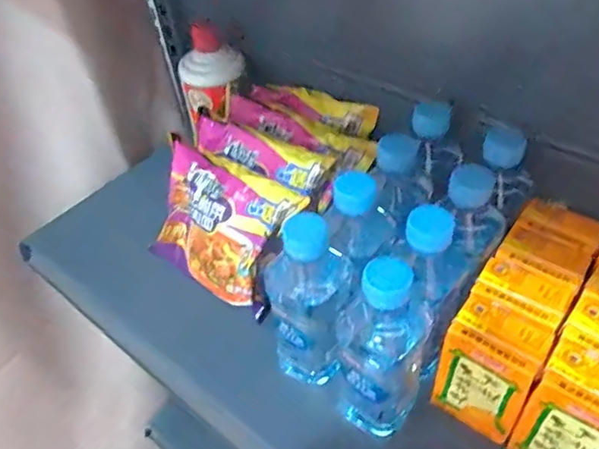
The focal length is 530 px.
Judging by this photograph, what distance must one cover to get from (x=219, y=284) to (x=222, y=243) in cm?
4.1

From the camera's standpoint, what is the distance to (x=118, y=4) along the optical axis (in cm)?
65.0

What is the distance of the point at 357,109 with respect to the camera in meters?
0.560

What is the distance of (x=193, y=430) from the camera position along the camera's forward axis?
3.394ft

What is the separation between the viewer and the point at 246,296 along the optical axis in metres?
0.514

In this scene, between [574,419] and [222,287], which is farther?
[222,287]

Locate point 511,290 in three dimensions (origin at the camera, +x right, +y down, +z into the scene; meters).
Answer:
(0.163, 0.051, 0.406)

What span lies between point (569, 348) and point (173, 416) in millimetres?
840

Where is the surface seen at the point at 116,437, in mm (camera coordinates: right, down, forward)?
(-373, 434, 1060)

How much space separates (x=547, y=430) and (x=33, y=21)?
24.22 inches

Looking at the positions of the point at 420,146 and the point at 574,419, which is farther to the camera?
the point at 420,146

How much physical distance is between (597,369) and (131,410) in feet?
3.099

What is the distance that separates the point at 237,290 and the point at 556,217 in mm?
297

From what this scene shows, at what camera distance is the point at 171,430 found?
1030 mm

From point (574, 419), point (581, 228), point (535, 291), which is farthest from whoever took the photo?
point (581, 228)

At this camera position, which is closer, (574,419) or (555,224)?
(574,419)

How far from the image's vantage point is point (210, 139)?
22.55 inches

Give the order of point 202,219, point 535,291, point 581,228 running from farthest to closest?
point 202,219 → point 581,228 → point 535,291

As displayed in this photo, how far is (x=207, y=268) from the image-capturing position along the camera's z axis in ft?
1.749

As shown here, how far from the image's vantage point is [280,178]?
51.9 cm

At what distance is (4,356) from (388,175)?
606 mm

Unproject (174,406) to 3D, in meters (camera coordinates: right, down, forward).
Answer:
(-0.246, 0.356, 1.023)

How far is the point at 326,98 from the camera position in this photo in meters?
0.586
